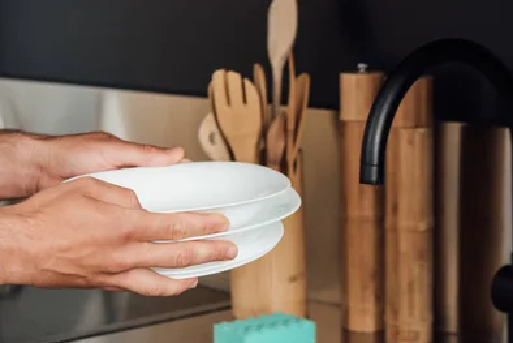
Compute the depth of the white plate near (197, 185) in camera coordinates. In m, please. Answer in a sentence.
The white plate near (197, 185) has a depth from the camera of 1.86 metres.
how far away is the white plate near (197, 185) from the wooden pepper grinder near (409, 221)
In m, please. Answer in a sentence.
In the real scene, the wooden pepper grinder near (409, 221) and the white plate near (197, 185) are separated by 0.33 metres, point to point.
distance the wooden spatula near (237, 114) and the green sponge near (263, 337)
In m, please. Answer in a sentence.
As the crow flies, the wooden spatula near (237, 114) to the green sponge near (263, 337) is 0.24 metres.
